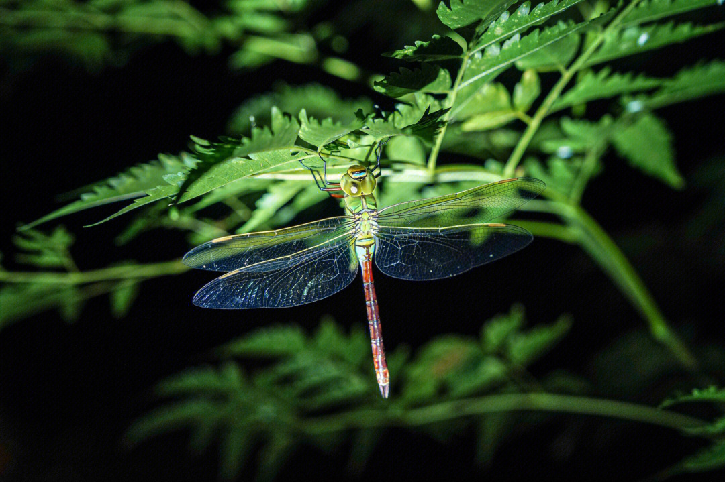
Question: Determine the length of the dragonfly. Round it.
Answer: roughly 10 cm

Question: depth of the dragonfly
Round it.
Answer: roughly 18 cm

